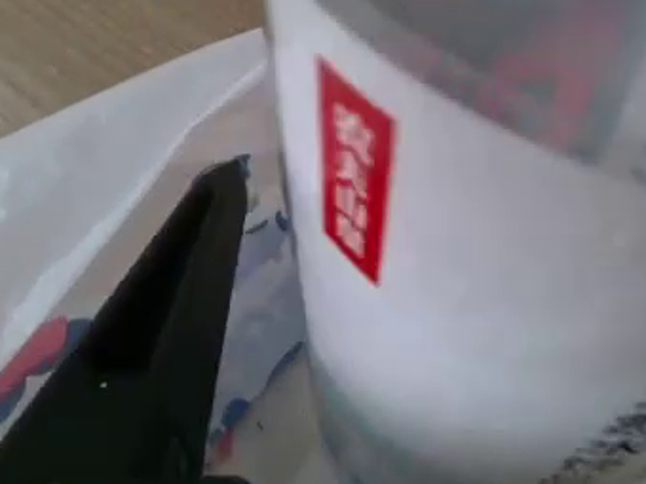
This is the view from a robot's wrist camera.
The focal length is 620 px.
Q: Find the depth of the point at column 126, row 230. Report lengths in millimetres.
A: approx. 119 mm
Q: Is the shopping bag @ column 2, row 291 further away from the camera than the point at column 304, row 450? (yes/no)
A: no
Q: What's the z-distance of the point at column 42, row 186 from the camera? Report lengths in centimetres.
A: approx. 11.8 cm
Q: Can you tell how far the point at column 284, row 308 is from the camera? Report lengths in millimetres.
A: approx. 166 mm
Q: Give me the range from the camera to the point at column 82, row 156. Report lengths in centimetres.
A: approx. 12.1 cm
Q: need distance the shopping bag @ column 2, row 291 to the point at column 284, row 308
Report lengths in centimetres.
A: approx. 7.3 cm
